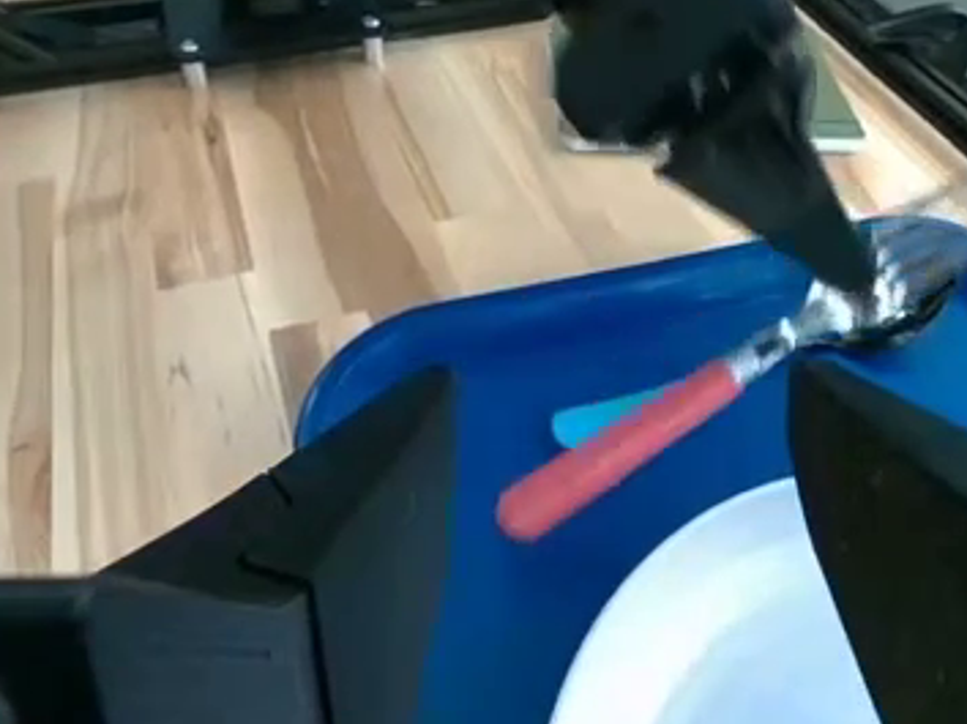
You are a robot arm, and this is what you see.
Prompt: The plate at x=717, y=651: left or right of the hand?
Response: Easy: right.

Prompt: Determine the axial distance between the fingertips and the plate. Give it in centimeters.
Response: Estimated 13.3 centimetres.

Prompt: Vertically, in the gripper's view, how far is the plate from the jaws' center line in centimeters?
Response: Target offset 17.4 centimetres down.

